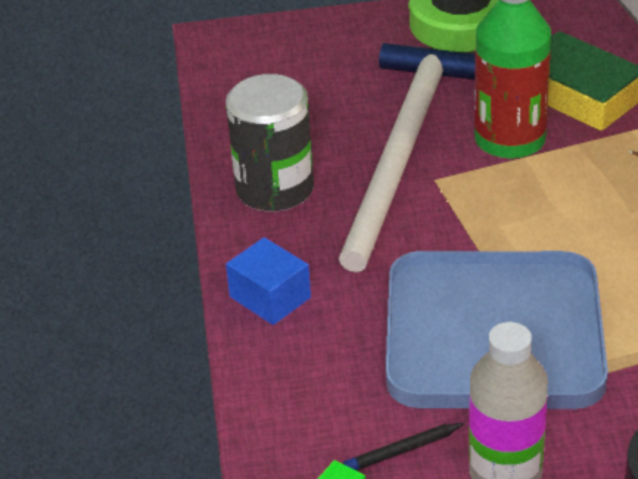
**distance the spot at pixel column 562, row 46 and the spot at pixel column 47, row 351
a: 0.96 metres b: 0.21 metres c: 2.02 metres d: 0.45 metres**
a

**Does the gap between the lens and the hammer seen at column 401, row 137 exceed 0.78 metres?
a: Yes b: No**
a

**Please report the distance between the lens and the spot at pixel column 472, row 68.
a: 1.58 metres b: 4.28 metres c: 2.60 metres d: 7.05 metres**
a

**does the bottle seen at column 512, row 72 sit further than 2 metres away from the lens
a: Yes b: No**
b

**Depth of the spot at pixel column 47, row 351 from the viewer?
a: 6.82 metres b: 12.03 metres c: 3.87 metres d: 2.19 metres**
d

